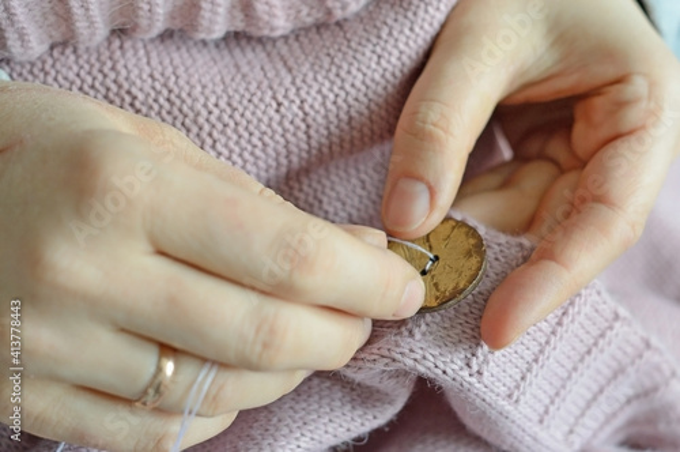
Q: Is the wooden button or is the gold ring the farther one from the camera? Reply in plain English.
A: The more distant is the wooden button.
Q: Width across the wooden button, please. (Unit: mm) Reply in plain English.
A: I'd estimate 28 mm.
Q: Measure longest side of the gold ring. (Unit: mm) Reply in plain English.
A: 16 mm.
